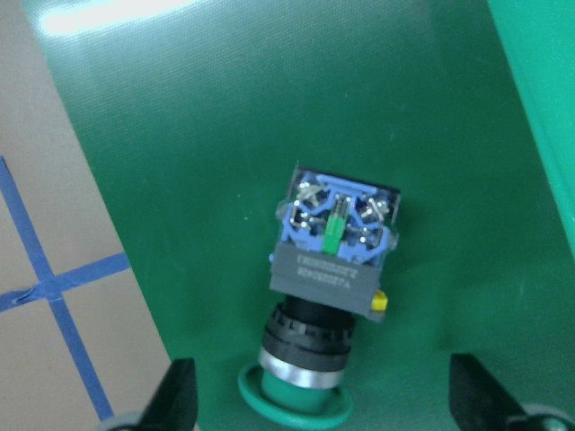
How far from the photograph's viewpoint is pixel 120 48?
0.149 metres

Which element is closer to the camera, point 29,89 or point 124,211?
point 124,211

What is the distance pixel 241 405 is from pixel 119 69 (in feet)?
0.441

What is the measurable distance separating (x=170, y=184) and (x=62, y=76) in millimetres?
55

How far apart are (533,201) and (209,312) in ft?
0.401

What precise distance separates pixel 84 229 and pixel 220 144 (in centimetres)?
12.8

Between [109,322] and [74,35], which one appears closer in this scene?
[74,35]

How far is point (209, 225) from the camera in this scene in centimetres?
15.5

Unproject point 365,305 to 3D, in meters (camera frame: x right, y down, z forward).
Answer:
(0.021, 0.027, 0.123)

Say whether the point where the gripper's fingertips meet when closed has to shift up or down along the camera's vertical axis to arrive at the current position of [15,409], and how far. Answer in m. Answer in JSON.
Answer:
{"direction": "down", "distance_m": 0.061}

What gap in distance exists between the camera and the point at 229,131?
15.0 centimetres

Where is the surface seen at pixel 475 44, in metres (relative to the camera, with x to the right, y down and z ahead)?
(0.061, -0.056, 0.137)

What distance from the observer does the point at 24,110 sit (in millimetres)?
230

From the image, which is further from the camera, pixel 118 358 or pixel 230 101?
pixel 118 358

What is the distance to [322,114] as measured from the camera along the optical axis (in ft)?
0.479

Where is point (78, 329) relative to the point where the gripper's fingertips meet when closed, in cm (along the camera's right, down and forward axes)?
(-13.6, 0.8, 8.2)

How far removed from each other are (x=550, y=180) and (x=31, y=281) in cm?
26.5

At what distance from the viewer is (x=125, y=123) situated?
0.501 feet

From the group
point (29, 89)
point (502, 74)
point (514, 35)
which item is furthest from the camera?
point (29, 89)

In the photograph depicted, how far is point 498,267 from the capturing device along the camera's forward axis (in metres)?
0.145

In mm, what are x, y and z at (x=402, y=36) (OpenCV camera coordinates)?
(37, -59, 140)

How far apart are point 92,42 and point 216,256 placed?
0.090 metres

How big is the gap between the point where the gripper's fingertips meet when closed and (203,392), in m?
0.047

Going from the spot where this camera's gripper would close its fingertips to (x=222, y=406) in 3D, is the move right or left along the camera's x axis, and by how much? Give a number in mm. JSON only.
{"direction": "left", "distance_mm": 38}

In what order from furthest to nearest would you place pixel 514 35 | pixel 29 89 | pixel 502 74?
pixel 29 89, pixel 514 35, pixel 502 74

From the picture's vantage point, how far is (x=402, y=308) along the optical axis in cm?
15.1

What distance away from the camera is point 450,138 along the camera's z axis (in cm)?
14.2
